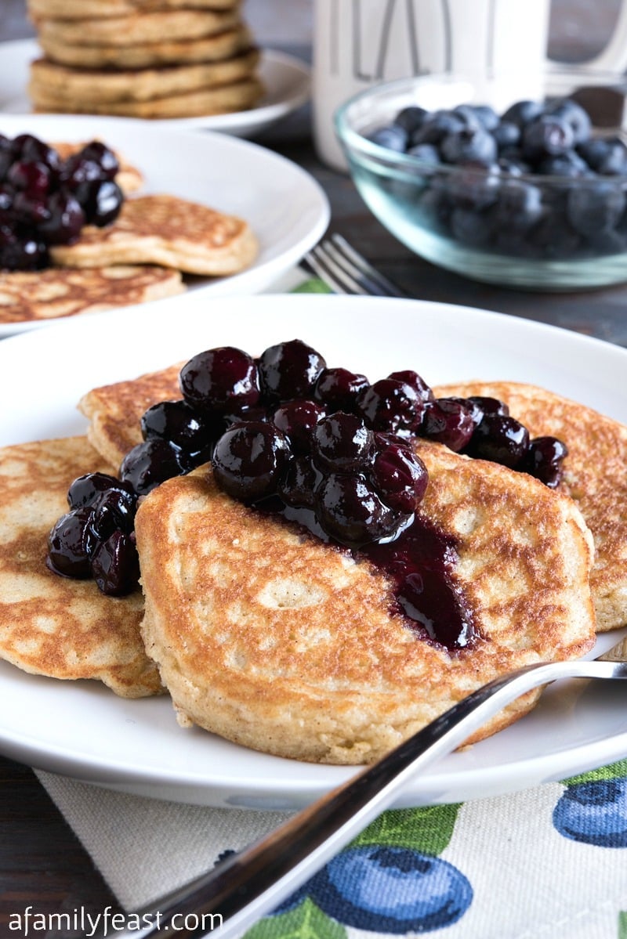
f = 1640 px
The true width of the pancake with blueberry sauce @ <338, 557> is 0.09 m.
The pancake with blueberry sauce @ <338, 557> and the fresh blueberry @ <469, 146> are 0.22 m apart.
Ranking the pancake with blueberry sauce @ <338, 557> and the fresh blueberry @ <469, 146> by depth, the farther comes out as the fresh blueberry.
